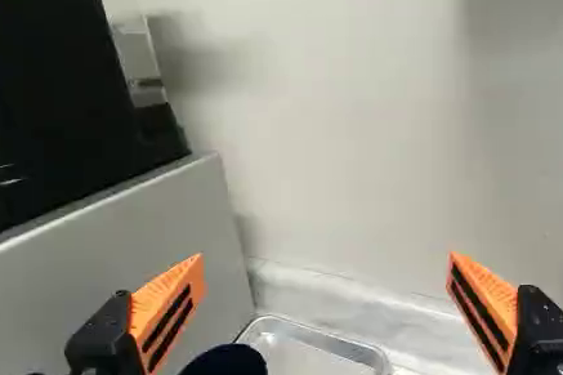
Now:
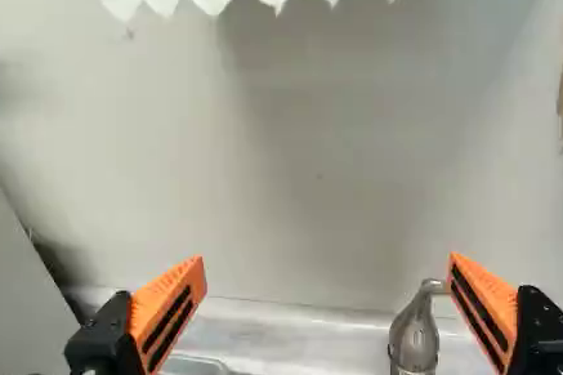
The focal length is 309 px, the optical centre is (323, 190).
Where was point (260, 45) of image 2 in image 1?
[503, 29]
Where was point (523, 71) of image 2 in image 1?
out of view
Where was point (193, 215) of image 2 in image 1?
[376, 200]
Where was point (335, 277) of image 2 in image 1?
[523, 280]
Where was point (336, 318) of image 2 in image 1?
hidden
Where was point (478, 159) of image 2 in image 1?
out of view
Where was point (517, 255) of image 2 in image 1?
out of view
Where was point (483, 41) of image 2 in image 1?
out of view
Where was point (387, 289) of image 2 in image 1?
out of view
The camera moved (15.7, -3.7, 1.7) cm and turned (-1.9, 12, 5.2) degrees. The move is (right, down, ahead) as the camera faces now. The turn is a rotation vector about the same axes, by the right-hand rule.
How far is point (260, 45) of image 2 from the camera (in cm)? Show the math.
Match in image 1: (503, 29)
Lens distortion: small
Corrected for the turn = (503, 29) rotated by (1.9, -12, -5.2) degrees = (413, 19)
Shift in x = 413 - 260 = 153 px
Pixels from centre = 413 - 323 = 90 px
Depth = (focal length * move right - pixels from centre * move ahead) / shift = (309 * 15.7 - 90 * 1.7) / 153 = (4851.3 - 153) / 153 = 4698.3 / 153 = 30.7 cm
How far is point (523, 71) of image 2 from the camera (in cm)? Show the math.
Match in image 1: out of view, so can't triangulate
Depth: about 27.2 cm
